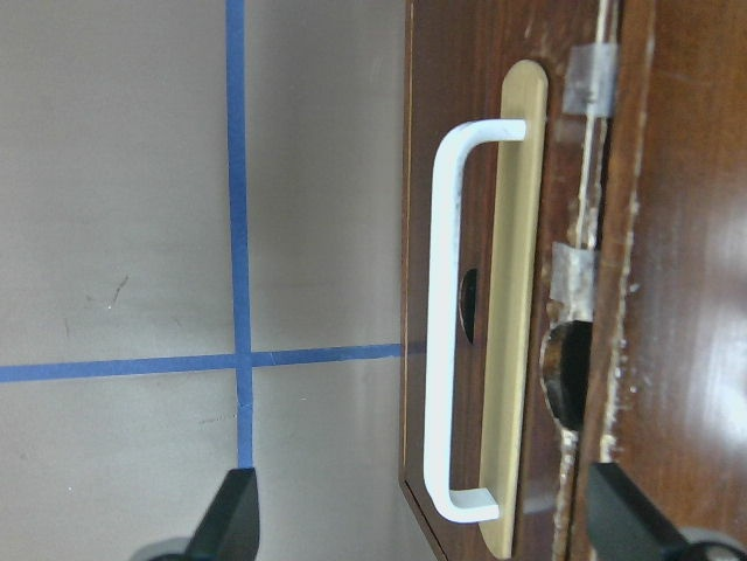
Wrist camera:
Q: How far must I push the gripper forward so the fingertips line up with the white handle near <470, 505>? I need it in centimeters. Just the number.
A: 7
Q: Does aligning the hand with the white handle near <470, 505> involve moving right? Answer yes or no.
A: Yes.
